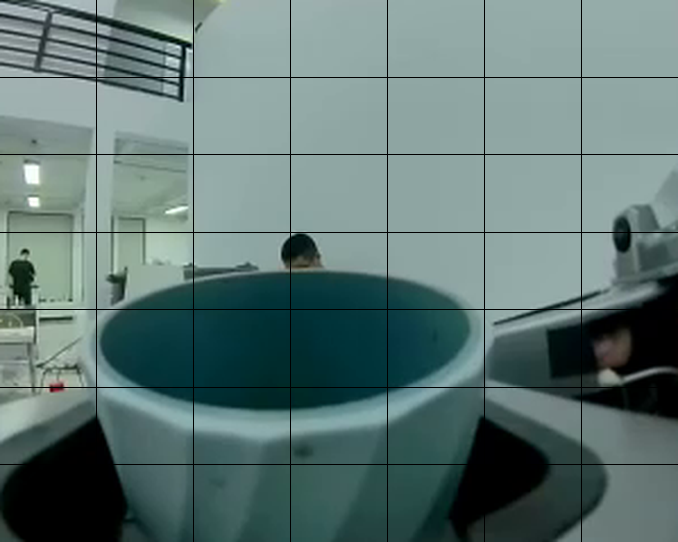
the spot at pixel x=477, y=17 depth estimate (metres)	1.22
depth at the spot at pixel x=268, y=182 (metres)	2.18
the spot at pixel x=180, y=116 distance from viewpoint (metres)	2.96
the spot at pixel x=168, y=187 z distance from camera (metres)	5.11
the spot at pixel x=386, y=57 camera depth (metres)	1.53
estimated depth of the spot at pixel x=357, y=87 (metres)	1.66
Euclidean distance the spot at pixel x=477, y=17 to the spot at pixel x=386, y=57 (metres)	0.48
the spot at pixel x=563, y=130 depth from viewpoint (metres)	1.11
